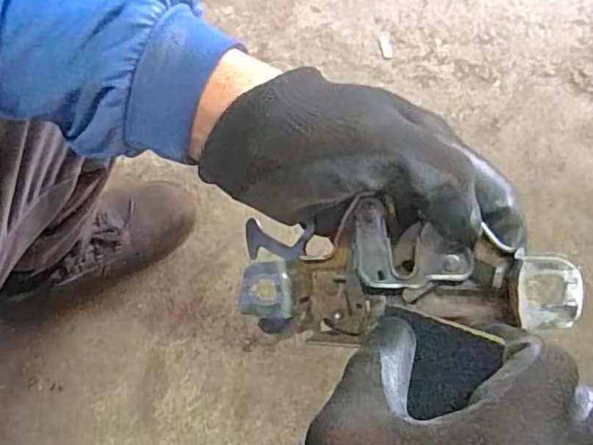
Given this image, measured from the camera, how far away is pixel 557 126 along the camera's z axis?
0.940m

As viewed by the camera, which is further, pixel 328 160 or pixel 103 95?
pixel 103 95

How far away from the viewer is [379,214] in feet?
0.934

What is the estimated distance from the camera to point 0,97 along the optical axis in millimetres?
285

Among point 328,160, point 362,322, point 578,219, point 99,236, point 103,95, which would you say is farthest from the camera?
point 578,219

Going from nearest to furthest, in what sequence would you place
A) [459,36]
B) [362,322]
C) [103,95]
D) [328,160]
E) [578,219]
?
[328,160] < [103,95] < [362,322] < [578,219] < [459,36]

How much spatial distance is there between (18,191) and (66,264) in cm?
26.2

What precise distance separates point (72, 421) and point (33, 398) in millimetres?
62

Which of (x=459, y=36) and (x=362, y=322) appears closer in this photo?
(x=362, y=322)

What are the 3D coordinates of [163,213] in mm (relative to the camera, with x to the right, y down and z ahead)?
(-183, -11, 750)

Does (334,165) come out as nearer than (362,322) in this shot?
Yes

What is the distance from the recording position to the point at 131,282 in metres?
0.775

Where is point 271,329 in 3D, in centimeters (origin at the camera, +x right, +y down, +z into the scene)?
(-1.6, 6.1, 32.0)

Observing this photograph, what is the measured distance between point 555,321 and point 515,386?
40mm

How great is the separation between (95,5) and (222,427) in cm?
60.7

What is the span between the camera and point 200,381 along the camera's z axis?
2.460 feet

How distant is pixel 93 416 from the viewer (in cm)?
71.9

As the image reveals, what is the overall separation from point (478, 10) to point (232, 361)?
708mm

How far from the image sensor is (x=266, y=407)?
744 millimetres

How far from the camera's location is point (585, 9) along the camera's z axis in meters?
1.023

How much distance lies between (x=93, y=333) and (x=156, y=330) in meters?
0.086

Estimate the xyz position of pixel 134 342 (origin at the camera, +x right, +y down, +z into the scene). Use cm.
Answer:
(-22.5, 16.6, 74.9)

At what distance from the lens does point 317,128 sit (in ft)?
0.756
